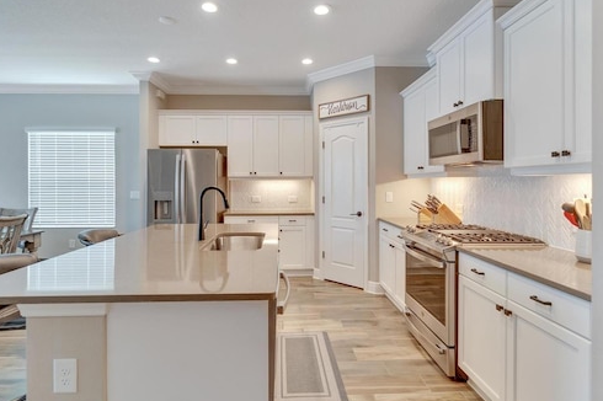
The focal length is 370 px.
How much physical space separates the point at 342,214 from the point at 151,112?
2.87 metres

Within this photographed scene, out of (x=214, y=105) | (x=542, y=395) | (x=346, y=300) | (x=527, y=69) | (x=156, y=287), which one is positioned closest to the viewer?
(x=156, y=287)

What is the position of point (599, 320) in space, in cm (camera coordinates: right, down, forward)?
(97, 39, 121)

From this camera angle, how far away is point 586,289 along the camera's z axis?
137 cm

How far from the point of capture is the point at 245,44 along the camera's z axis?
12.3 ft

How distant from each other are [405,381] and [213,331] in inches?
62.0

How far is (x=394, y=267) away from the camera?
370cm

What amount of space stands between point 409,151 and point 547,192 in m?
1.79

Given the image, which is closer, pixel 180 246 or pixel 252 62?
pixel 180 246

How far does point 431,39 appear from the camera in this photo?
12.0ft

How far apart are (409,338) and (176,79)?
14.2 feet

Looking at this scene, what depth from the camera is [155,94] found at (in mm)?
4993

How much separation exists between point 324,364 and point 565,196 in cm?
189

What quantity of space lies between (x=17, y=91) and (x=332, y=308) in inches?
219

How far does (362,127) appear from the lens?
432 centimetres

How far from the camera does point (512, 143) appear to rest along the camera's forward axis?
2198mm

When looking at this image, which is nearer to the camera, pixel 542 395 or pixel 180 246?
pixel 542 395

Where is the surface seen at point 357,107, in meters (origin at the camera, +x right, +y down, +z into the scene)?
(0.66, -1.11, 4.33)

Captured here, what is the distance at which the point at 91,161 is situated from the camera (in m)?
5.57

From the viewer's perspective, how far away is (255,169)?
519cm

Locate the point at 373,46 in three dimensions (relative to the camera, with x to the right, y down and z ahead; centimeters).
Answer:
(76, -163, 381)

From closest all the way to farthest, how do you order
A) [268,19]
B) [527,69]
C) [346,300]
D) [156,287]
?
[156,287] < [527,69] < [268,19] < [346,300]

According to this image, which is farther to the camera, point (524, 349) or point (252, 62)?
point (252, 62)
